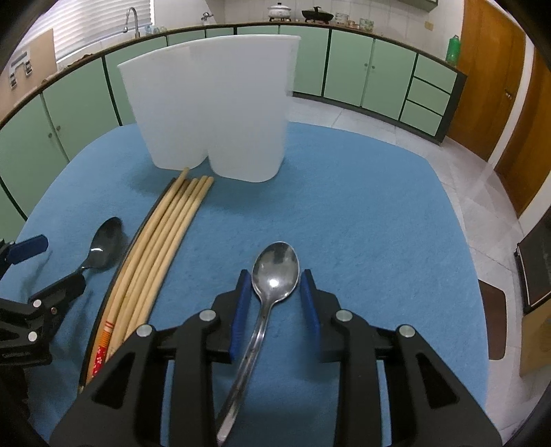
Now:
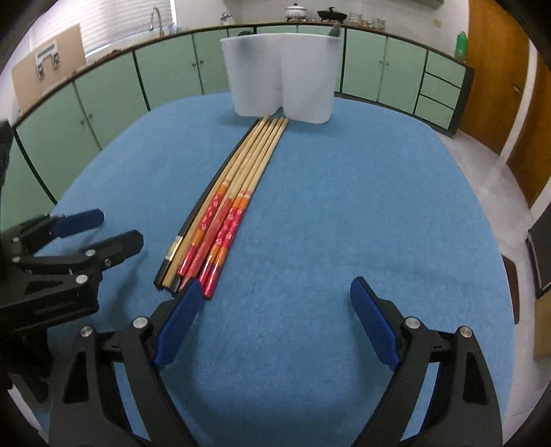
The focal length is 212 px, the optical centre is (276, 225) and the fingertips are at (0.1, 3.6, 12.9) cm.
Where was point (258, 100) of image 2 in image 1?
[179, 144]
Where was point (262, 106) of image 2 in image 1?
[186, 152]
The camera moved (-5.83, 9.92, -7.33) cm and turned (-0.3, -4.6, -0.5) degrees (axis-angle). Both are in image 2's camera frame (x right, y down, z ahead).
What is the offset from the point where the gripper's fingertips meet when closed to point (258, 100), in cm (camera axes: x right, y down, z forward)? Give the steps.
In image 1: (179, 144)
Lens distortion: too large to triangulate
Estimated depth ≈ 24.6 cm
Right of the camera ≈ -2.5 cm
Down from the camera ≈ -16.6 cm
Offset = (right, down, depth) − fingertips = (-2.5, -16.6, 24.6) − (0.1, 3.6, 12.9) = (-2.6, -20.2, 11.7) cm
Is that point where the fingertips would close? no
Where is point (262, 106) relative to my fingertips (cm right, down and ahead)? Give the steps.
In image 1: (186, 152)
Lens distortion: too large to triangulate
Estimated depth ≈ 25.2 cm
Right of the camera ≈ -1.9 cm
Down from the camera ≈ -16.1 cm
Offset = (right, down, depth) − fingertips = (-1.9, -16.1, 25.2) − (0.1, 3.6, 12.9) = (-2.0, -19.7, 12.3) cm
Is that point where the fingertips would close? no
